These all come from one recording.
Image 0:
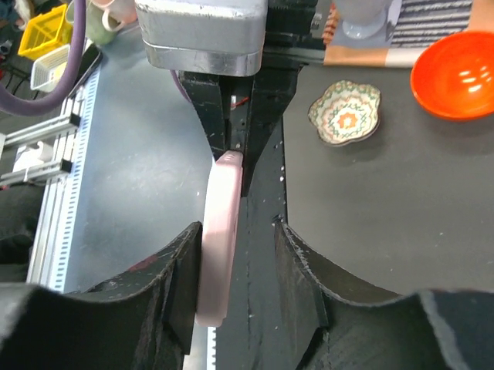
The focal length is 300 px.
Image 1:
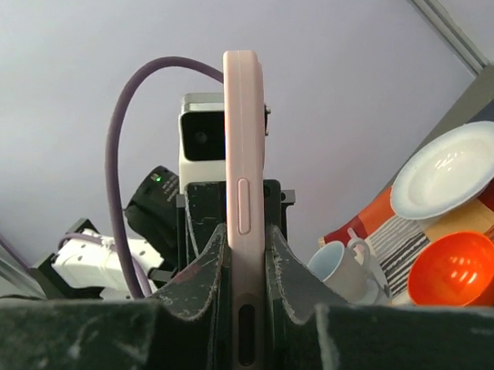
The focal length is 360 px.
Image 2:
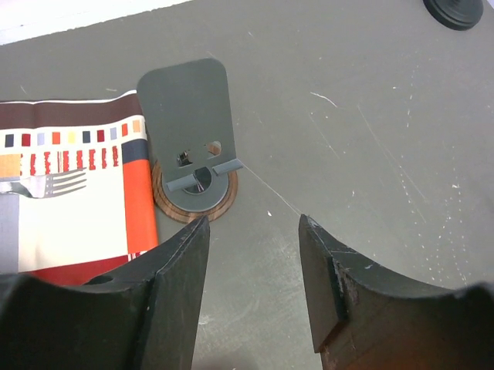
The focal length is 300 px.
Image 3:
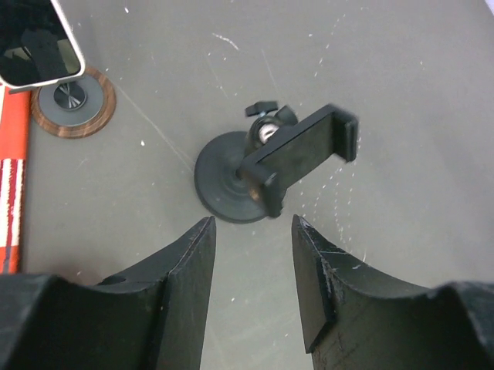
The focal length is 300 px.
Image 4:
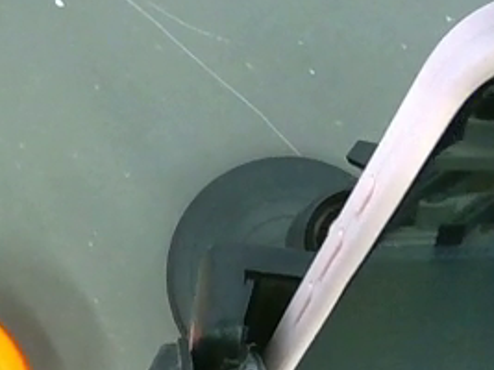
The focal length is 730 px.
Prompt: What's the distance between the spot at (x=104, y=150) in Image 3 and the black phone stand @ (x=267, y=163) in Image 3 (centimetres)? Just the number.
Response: 26.2

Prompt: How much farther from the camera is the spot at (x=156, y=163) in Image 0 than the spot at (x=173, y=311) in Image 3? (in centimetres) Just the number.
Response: 51.0

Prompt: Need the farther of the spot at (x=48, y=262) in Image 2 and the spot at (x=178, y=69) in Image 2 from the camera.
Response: spot at (x=48, y=262) in Image 2

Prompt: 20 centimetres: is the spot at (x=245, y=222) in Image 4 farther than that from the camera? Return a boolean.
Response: true

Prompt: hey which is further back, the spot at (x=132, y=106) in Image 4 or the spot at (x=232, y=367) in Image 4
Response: spot at (x=132, y=106) in Image 4

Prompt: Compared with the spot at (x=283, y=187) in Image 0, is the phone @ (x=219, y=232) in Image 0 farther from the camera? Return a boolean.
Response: false

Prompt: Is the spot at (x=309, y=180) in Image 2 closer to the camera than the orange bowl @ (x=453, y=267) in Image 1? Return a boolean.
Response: true

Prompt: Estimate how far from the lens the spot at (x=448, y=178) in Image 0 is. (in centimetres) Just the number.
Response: 37.3

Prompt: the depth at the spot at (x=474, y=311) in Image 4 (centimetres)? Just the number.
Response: 12.3

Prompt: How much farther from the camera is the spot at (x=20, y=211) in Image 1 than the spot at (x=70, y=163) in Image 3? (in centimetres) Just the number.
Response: 41.0

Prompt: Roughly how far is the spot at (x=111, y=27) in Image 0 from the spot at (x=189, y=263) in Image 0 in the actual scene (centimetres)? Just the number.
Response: 79.8

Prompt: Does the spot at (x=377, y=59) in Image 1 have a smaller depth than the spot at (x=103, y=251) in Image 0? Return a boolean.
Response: false

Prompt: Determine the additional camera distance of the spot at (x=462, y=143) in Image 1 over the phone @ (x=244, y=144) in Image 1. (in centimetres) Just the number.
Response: 47.9

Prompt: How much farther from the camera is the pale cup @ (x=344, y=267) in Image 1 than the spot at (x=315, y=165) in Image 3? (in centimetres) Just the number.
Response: 33.6

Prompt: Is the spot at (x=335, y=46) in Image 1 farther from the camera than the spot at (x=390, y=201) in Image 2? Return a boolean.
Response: true

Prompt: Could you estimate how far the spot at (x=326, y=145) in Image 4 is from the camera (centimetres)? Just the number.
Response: 36.0

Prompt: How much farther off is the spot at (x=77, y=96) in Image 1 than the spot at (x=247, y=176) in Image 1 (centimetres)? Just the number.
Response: 62.3

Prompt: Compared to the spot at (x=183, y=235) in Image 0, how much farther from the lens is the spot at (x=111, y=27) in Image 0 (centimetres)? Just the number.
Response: 59.7

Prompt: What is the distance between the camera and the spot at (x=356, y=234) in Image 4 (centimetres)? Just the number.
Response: 10.7

